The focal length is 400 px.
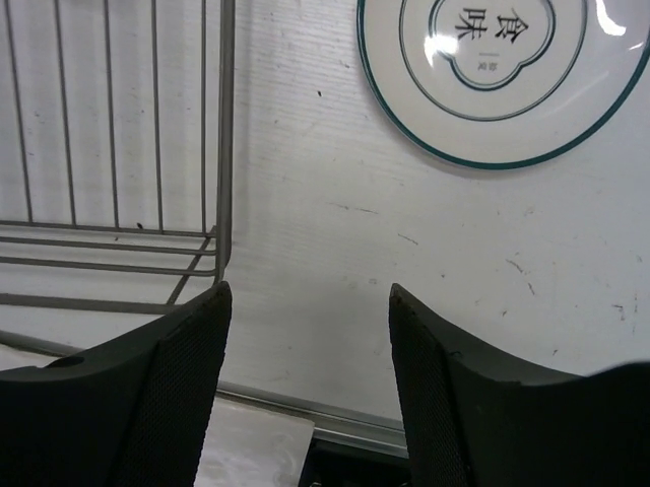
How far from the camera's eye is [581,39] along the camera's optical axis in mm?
252

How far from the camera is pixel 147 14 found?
0.852 feet

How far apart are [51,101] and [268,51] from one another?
15.6 centimetres

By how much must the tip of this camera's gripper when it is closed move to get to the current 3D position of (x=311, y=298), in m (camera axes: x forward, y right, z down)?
(0.147, -0.004, 0.020)

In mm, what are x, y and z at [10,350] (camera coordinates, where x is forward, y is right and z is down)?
(309, -248, 79)

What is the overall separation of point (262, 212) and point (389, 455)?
216 mm

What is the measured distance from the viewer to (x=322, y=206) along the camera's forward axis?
282 millimetres

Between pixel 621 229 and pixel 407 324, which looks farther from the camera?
pixel 621 229

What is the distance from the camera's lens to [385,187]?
0.278m

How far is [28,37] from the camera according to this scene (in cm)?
26.5

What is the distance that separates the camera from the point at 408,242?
0.285 meters

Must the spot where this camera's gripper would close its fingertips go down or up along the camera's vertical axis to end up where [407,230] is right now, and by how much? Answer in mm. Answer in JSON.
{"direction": "up", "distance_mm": 30}

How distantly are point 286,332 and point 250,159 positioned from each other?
13.0 cm

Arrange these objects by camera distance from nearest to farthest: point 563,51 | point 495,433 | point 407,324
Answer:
point 495,433 < point 407,324 < point 563,51

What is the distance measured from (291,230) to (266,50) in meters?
0.122

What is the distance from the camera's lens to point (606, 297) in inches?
11.35

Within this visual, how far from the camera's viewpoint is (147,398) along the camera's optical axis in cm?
8.0

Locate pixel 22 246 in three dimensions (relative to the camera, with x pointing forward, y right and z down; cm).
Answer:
(29.6, -22.8, -0.3)

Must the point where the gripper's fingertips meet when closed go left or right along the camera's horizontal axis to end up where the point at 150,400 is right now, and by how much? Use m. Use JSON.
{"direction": "left", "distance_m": 0.030}

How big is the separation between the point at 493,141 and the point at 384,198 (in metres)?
0.080

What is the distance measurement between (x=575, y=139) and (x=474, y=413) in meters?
0.249

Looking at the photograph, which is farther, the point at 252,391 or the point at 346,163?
the point at 252,391

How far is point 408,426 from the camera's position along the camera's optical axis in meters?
0.112

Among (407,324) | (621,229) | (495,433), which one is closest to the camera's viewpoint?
(495,433)

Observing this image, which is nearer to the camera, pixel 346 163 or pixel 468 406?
pixel 468 406

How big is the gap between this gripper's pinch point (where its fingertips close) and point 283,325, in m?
0.159

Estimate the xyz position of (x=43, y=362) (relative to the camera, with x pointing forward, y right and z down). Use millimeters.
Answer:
(309, -222, 89)
